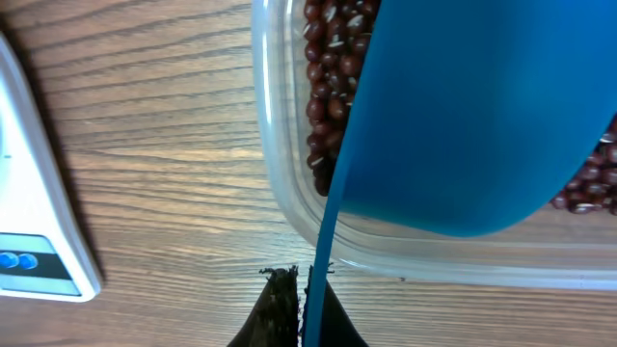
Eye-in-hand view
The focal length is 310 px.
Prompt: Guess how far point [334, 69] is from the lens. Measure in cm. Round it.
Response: Approx. 14 cm

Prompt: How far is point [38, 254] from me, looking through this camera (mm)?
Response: Approx. 196 mm

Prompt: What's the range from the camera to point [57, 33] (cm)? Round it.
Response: Approx. 16 cm

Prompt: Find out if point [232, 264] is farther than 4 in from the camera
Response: Yes

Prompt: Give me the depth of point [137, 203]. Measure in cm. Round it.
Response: Approx. 19 cm

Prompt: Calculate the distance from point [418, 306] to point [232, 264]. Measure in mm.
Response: Approx. 120 mm

